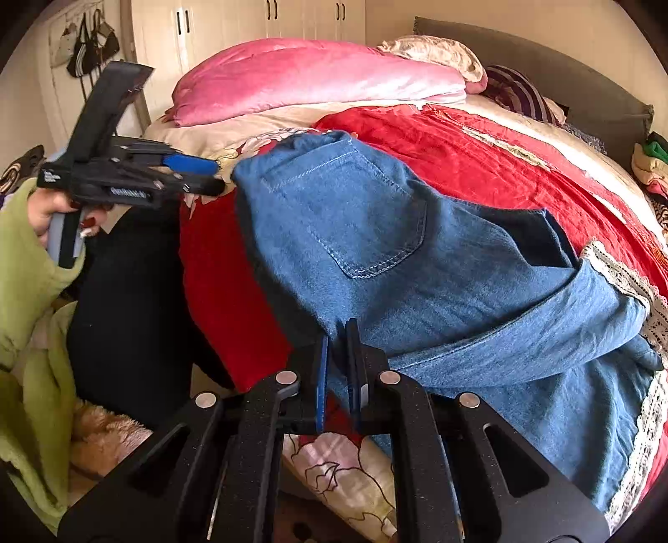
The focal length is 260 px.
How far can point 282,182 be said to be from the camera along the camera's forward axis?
0.616ft

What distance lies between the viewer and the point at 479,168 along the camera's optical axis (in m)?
0.295

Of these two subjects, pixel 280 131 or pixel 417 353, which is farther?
pixel 280 131

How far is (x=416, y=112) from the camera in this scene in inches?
20.75

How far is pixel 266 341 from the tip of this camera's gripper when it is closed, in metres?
0.063

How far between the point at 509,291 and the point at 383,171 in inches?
5.80

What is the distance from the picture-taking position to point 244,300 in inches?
7.41

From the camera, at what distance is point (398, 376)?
0.245 feet

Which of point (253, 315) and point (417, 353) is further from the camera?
point (253, 315)

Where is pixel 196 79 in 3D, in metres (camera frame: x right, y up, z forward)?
(-0.430, 0.583, 0.558)

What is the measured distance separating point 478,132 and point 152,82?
220.5 cm

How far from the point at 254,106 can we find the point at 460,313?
685 millimetres

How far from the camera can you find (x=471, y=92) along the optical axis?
107.7 centimetres

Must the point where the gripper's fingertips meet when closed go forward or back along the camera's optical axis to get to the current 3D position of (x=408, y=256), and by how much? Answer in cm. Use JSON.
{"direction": "forward", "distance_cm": 3.4}

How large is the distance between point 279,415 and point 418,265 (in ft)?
0.404

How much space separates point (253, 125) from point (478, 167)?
448 millimetres

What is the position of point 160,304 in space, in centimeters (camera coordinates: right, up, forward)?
(-18.5, -4.1, 22.7)

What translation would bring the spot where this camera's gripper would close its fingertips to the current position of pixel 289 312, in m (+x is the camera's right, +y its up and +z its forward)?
(-0.024, 0.013, 0.002)

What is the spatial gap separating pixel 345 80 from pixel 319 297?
0.722 metres

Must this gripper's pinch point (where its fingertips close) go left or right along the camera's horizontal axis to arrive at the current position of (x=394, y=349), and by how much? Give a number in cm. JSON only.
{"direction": "right", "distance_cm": 3.2}

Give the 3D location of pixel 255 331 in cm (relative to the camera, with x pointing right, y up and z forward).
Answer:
(-5.6, -4.7, 17.4)

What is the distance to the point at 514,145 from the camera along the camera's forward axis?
16.26 inches

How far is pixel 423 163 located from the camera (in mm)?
298

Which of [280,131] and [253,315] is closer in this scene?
[253,315]

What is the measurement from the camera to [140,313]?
20.9cm

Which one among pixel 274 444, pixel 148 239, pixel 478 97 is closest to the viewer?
pixel 274 444

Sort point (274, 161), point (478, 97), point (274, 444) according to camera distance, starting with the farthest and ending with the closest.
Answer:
point (478, 97)
point (274, 161)
point (274, 444)
